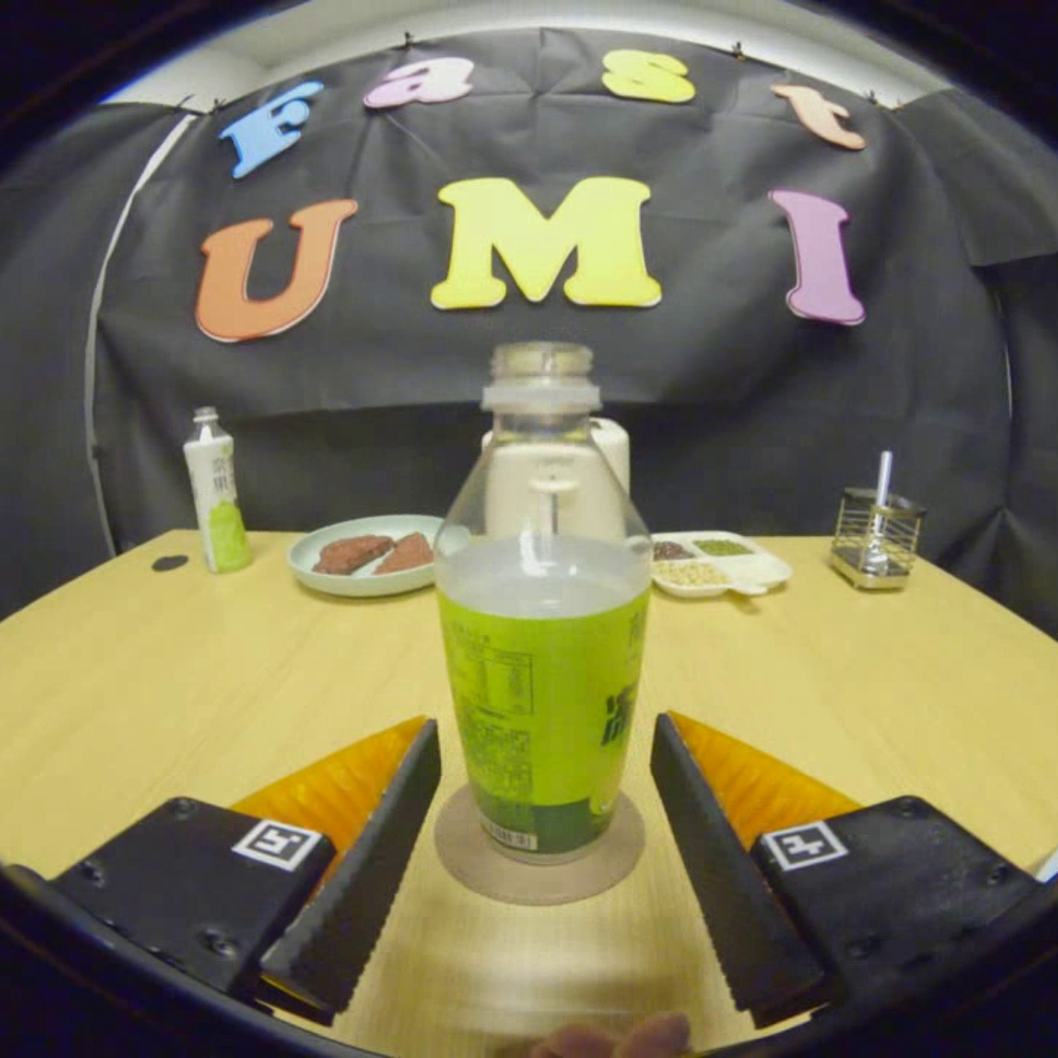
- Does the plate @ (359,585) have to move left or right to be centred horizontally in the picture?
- Right.
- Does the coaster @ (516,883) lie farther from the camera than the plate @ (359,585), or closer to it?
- Closer.
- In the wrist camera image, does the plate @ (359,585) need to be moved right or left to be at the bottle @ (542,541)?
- Right.
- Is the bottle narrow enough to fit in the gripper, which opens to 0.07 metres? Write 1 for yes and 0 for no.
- 1
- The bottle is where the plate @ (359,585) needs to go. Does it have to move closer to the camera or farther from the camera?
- Closer.
